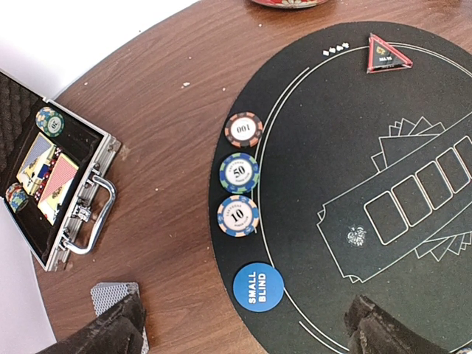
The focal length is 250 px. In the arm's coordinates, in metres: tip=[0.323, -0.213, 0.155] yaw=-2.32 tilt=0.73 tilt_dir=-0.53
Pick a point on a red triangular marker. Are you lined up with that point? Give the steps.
Red triangular marker: at (386, 58)
Going straight down, the gripper lands at: (272, 280)
Gap right in the picture ≈ 0.157 m
Gap up in the picture ≈ 0.247 m
Picture right, in the arm's axes = (cos(yaw), sin(yaw)) = (cos(-2.32), sin(-2.32)) = (-0.681, -0.732)
Picture up, in the arm's axes = (-sin(yaw), cos(yaw)) = (0.732, -0.681)
Move = gap right * picture right + gap up * picture up = 0.157 * (-0.681, -0.732) + 0.247 * (0.732, -0.681) = (0.074, -0.283) m
New position = tip + move = (0.323, -0.213) + (0.074, -0.283) = (0.397, -0.496) m
Length of the move = sqrt(0.074^2 + (-0.283)^2) = 0.293 m
Lined up (within 0.02 m)? 0.293 >= 0.02, so no
